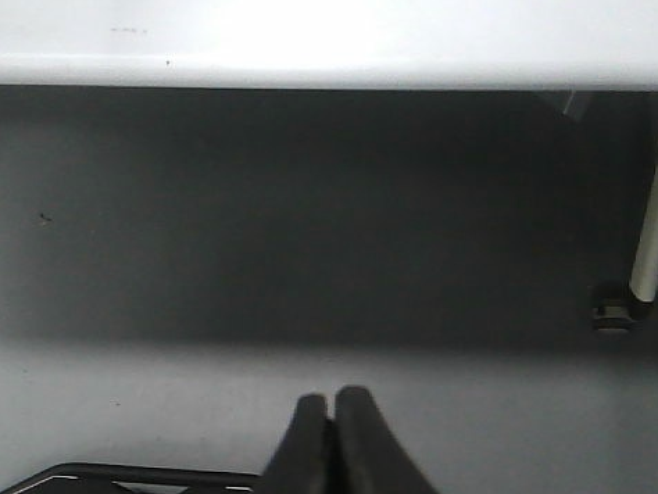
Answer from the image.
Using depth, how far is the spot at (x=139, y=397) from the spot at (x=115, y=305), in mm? 155 mm.
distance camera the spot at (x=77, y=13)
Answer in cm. 39.9 cm.
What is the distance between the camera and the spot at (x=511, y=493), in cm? 100.8 cm.
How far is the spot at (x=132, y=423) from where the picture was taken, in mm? 1071 mm.
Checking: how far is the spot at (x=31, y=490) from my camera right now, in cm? 97.0 cm.
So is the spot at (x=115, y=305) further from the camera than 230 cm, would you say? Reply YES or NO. NO.
